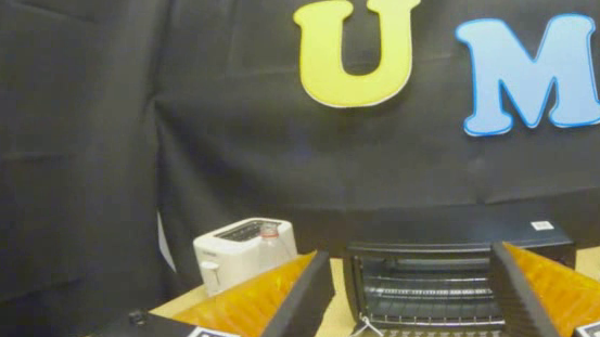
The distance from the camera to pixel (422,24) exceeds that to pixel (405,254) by 11.4 in.
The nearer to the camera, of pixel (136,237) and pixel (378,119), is pixel (378,119).
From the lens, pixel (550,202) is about 26.3 in away.
